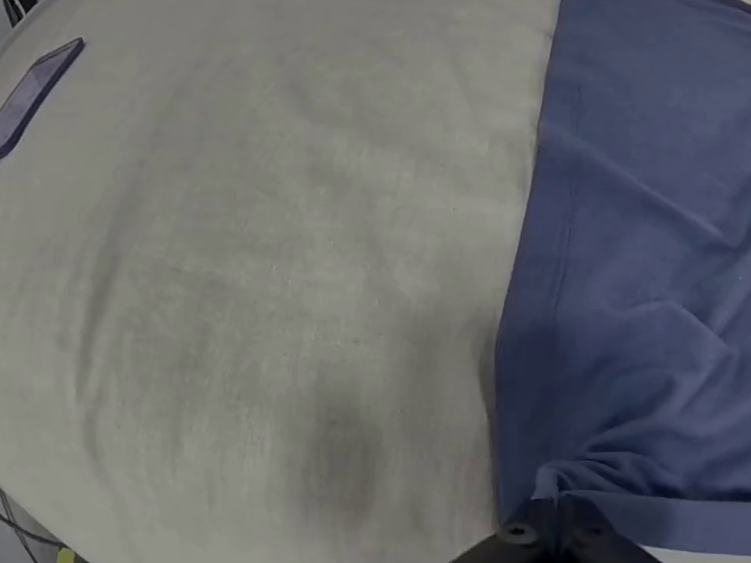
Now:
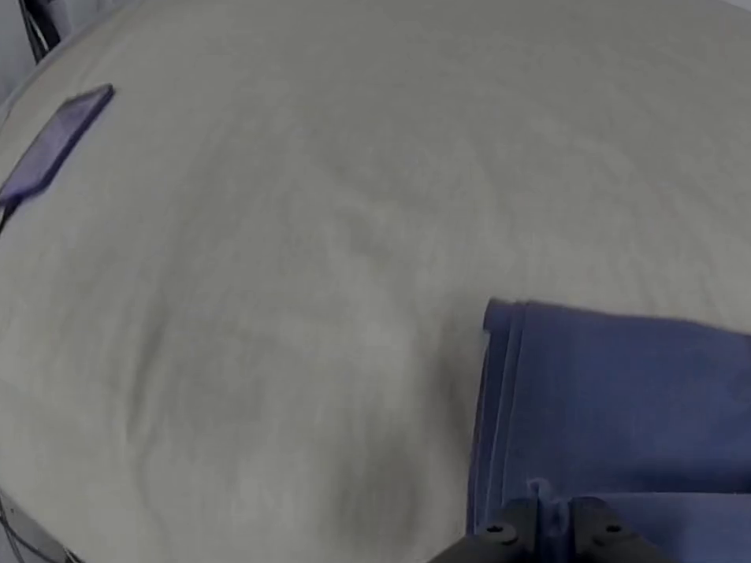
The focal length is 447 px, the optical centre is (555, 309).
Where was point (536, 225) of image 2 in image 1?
[517, 148]
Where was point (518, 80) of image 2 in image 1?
[505, 2]
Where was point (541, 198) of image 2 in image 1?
[524, 120]
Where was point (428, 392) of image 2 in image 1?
[386, 336]
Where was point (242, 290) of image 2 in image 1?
[192, 230]
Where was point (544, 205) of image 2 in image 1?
[527, 127]
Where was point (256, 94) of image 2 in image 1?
[223, 29]
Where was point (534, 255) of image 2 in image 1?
[514, 180]
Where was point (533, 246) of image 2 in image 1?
[513, 171]
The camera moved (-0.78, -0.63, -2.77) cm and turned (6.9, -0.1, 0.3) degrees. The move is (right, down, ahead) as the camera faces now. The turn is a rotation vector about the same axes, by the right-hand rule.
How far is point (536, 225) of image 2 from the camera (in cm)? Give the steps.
Same point in image 1: (517, 148)
Lens distortion: small
Corrected for the turn = (517, 148) rotated by (-6.9, 0.1, -0.3) degrees = (518, 207)
Shift in x = 518 - 536 = -18 px
Pixels from centre = 518 - 555 = -37 px
Depth = (focal length * move right - pixels from centre * move ahead) / shift = (447 * (-0.78) - (-37) * (-2.77)) / (-18) = (-348.66 - 102.49) / (-18) = -451.15 / (-18) = 25.1 cm
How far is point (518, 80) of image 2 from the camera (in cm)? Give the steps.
Same point in image 1: (505, 2)
Lens distortion: too large to triangulate
Depth ~ 33.8 cm
